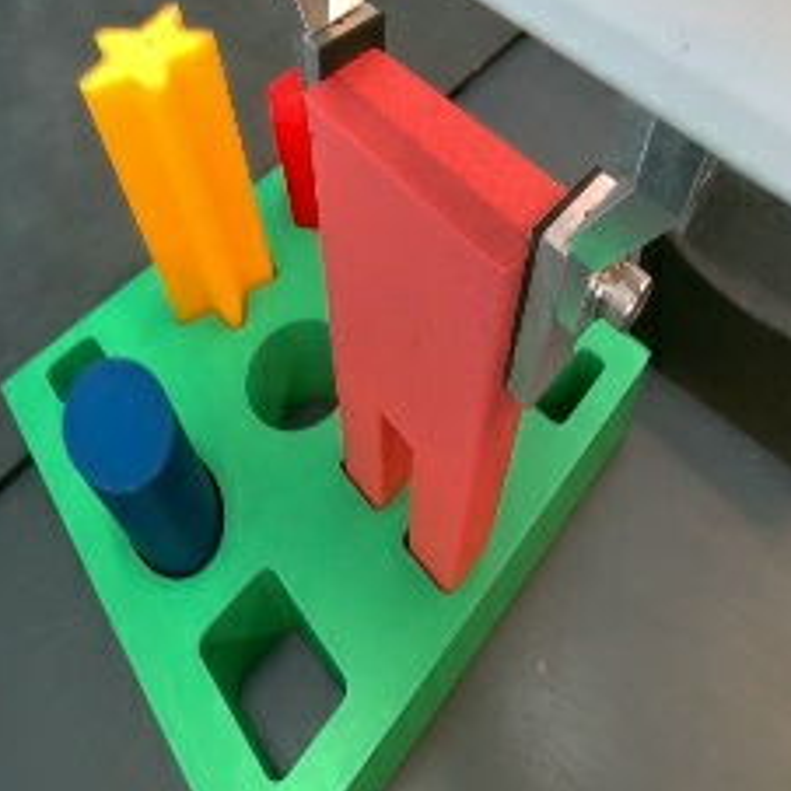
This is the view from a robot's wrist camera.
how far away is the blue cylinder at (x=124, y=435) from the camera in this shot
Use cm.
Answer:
19.3 centimeters
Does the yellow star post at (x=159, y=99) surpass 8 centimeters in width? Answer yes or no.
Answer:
No
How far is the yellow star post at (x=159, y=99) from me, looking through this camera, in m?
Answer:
0.209 meters
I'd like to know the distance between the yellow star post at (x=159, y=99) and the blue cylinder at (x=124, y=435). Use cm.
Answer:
9.7 centimeters
